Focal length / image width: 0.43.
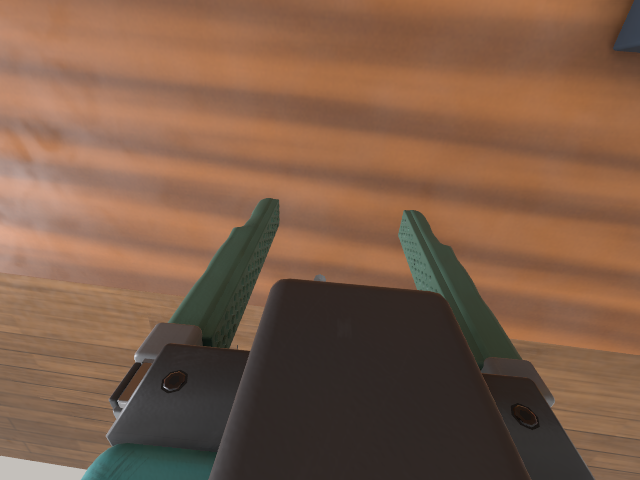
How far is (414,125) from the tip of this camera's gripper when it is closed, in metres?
0.075

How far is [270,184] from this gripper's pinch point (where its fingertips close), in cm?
6.5

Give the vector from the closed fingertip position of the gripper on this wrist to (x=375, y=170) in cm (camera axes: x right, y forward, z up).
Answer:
(2.6, 2.5, 3.3)

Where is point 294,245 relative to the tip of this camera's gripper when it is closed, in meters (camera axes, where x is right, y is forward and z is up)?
(-0.031, 0.056, -0.018)

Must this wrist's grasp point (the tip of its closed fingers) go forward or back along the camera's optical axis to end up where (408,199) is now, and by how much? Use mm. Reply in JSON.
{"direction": "forward", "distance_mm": 31}

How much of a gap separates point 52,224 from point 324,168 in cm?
23.0

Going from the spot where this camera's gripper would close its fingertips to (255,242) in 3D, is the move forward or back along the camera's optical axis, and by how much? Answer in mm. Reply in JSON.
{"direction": "back", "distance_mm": 46}

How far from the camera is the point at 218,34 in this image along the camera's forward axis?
16.7 cm

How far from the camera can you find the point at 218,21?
0.164 meters

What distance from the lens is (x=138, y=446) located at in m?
0.046

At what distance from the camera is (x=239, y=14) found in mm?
162

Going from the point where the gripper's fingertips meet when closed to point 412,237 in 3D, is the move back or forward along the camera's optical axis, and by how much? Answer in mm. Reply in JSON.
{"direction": "back", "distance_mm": 27}

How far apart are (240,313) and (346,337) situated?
7.3 centimetres

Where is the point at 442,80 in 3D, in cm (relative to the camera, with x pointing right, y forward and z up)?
(7.1, 16.7, 9.3)

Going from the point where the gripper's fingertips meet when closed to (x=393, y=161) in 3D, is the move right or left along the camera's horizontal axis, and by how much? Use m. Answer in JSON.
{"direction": "right", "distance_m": 0.037}

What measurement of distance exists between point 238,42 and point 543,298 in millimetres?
279

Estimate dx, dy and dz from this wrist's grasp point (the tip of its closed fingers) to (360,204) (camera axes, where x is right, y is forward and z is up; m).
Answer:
(0.017, 0.036, 0.012)

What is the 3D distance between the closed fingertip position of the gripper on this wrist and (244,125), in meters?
0.089

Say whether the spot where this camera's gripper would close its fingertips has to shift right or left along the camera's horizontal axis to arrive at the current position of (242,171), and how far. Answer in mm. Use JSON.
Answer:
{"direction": "left", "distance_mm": 66}

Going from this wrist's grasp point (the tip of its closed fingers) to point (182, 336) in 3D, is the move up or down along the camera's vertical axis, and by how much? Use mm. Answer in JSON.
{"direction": "down", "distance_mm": 38}
